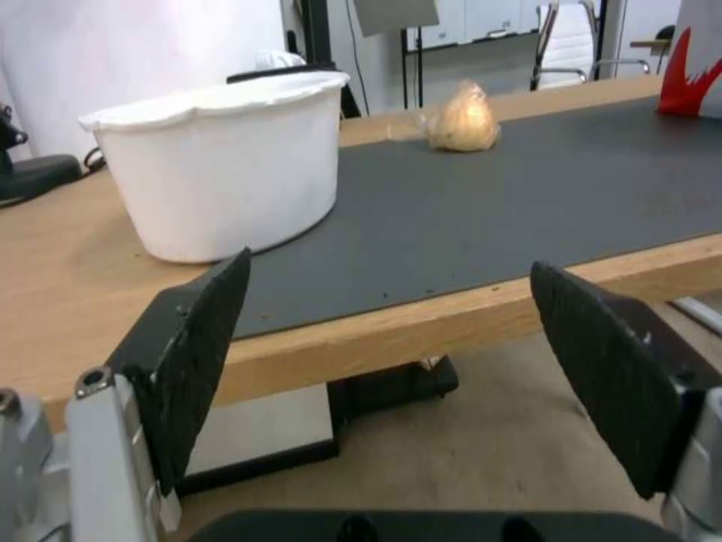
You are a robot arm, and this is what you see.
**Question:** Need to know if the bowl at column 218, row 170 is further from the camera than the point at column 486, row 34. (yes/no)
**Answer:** No.

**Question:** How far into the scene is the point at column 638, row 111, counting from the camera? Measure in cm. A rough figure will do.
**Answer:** Roughly 57 centimetres.

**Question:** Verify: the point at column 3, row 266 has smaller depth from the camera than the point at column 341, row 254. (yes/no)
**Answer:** No.

